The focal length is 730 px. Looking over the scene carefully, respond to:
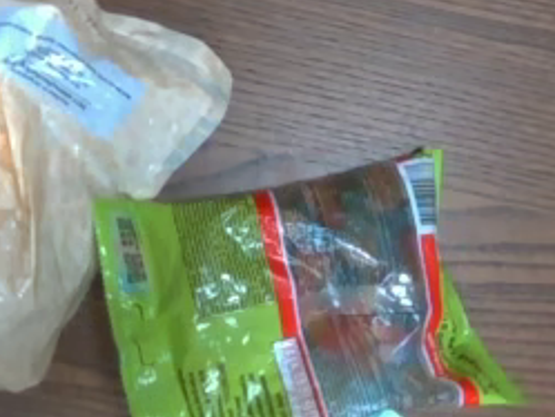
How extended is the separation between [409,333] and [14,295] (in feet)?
0.607

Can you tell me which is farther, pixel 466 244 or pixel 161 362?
pixel 466 244

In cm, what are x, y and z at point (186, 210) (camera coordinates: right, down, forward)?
(-4.4, 0.1, 34.5)

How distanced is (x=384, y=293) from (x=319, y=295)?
0.032 metres

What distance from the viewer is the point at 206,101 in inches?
13.41

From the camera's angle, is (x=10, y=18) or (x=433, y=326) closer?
(x=10, y=18)

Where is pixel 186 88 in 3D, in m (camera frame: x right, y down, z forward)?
(-0.043, -0.055, 0.335)

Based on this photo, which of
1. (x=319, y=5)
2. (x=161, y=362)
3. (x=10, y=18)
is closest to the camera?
(x=10, y=18)

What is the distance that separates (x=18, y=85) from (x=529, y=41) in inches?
10.21

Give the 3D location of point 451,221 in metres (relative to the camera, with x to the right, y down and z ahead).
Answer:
(0.090, 0.008, 0.388)

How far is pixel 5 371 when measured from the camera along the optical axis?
1.083 feet

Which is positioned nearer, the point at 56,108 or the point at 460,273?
the point at 56,108

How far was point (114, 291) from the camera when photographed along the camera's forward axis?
329 millimetres

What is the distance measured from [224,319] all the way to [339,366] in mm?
59

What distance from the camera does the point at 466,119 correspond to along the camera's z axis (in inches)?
15.36

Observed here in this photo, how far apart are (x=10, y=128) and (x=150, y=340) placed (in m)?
0.112

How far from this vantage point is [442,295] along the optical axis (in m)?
0.365

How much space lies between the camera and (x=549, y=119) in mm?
396

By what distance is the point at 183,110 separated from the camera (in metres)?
0.335

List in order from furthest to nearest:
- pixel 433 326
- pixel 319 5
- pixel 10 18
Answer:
pixel 319 5, pixel 433 326, pixel 10 18

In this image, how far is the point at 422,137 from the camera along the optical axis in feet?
1.268

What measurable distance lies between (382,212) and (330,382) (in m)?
0.085

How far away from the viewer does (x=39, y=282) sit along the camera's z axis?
0.317 m
